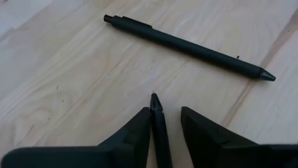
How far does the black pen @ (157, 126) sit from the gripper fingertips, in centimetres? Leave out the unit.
1.6
